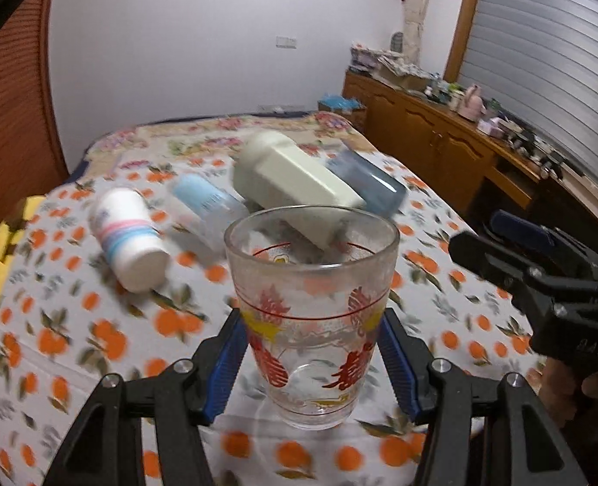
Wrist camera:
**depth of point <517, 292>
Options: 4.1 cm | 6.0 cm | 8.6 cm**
8.6 cm

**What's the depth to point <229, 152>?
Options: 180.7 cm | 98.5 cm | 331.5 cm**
98.5 cm

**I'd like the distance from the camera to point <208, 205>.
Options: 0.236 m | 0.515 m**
0.236 m

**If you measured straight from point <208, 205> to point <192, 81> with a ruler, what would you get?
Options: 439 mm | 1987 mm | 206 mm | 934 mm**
1987 mm

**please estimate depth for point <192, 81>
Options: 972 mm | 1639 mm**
1639 mm

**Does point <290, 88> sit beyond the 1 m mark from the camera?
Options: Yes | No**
Yes

